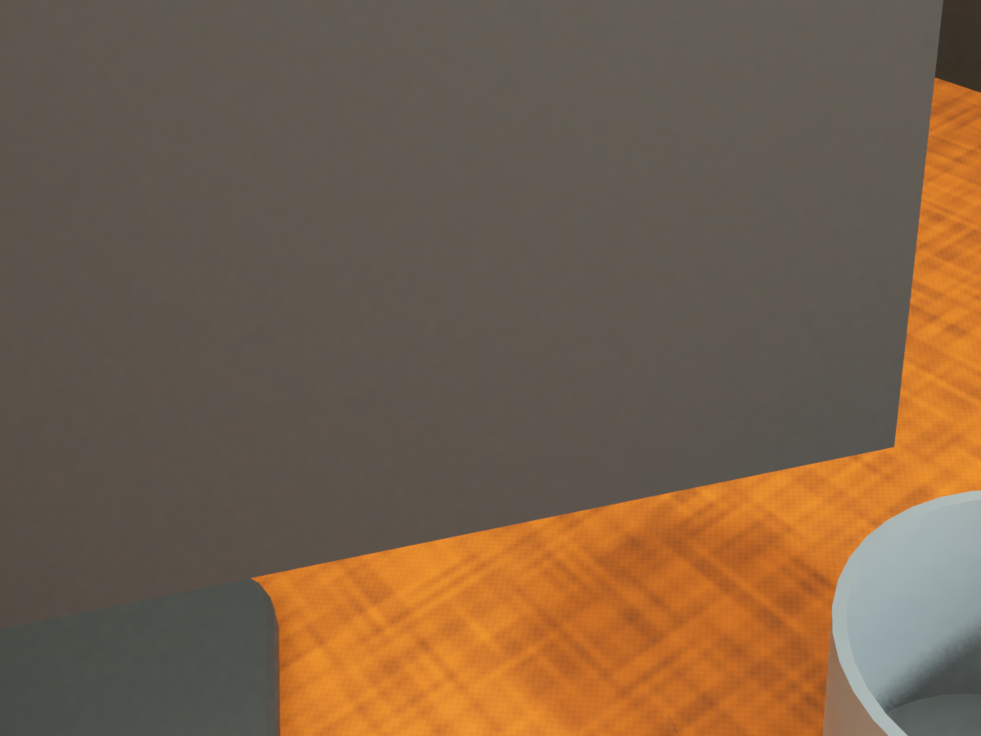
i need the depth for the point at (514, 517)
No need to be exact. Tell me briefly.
Approximately 27 cm.
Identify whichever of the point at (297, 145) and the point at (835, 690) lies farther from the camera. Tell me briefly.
The point at (835, 690) is further.
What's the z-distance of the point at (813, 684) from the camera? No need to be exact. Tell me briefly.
Somewhere near 33 cm.
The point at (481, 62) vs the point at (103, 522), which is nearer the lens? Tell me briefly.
The point at (481, 62), it seems.
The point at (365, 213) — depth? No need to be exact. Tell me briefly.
It's roughly 22 cm from the lens.
